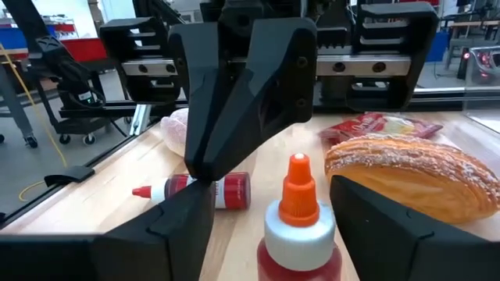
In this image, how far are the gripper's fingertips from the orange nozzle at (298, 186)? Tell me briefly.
roughly 0.023 m

